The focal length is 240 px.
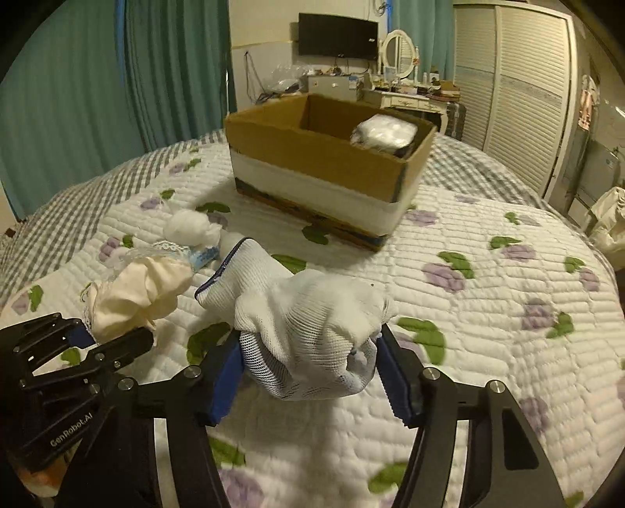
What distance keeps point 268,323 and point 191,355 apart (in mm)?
105

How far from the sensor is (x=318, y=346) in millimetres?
90

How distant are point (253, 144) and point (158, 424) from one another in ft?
0.923

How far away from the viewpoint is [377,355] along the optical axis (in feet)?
0.323

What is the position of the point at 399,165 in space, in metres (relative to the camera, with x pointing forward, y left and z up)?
(0.175, -0.071, 0.078)

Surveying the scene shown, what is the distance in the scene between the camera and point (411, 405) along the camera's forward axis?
0.203ft

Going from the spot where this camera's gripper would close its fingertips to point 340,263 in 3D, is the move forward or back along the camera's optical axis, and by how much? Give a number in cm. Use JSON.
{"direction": "forward", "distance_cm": 10.6}

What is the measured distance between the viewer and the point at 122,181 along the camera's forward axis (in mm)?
364

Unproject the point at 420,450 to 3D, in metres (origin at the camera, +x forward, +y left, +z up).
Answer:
(0.042, -0.028, -0.048)

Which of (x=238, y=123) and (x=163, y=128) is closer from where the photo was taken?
(x=238, y=123)

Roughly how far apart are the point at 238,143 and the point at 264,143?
4.4 cm

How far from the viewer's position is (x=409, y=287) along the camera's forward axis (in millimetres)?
207

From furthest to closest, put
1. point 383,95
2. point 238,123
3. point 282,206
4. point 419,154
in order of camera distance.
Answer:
point 383,95
point 282,206
point 238,123
point 419,154

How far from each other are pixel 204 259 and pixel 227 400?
17.8 cm

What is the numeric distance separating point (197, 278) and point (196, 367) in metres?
0.162

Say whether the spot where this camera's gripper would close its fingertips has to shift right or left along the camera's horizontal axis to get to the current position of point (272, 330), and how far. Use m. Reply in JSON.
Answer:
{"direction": "left", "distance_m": 0.018}

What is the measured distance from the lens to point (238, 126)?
0.769 ft

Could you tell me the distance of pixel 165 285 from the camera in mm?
136

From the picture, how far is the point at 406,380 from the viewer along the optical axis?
0.071 metres

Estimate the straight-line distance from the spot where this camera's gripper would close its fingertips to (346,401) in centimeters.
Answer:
5.9

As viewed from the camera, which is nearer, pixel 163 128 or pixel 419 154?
pixel 419 154

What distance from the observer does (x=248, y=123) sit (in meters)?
0.224

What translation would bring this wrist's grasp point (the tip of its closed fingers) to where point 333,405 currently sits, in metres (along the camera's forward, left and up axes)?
(0.006, -0.013, -0.055)

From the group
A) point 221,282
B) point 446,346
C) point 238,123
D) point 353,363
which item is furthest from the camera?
point 238,123

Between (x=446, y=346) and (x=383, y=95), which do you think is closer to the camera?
(x=446, y=346)

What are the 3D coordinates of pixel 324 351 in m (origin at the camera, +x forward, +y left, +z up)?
(0.089, -0.005, -0.034)

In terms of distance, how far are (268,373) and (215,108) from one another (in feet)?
7.334
